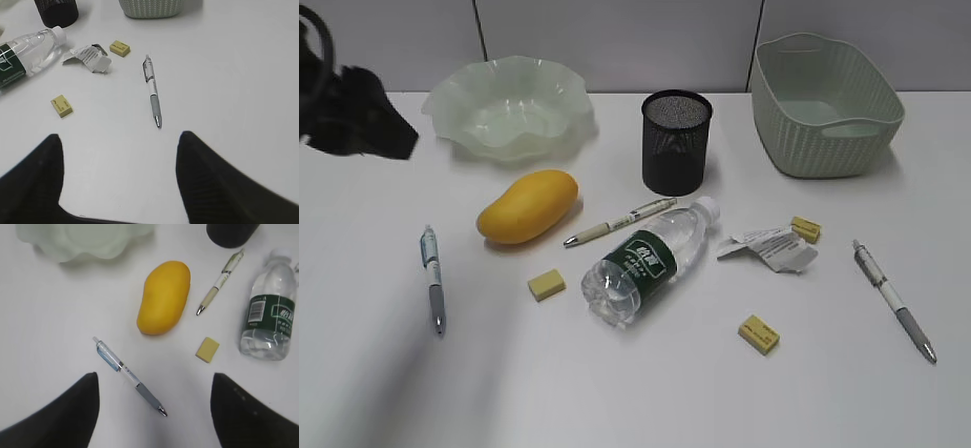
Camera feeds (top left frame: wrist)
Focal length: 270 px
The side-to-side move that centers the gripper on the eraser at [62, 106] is 3.3 inches to the left.
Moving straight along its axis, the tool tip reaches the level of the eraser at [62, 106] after 10.9 inches.
